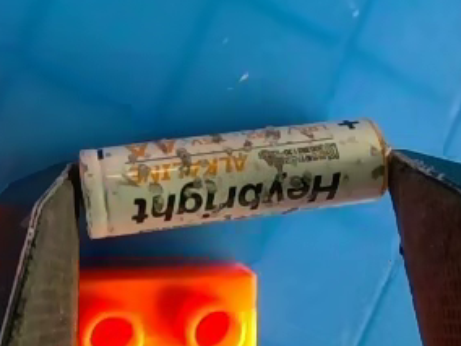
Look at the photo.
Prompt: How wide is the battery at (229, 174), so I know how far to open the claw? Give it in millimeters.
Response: 14

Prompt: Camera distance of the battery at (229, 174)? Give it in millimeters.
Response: 102

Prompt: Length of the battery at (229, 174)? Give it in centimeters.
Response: 5.0

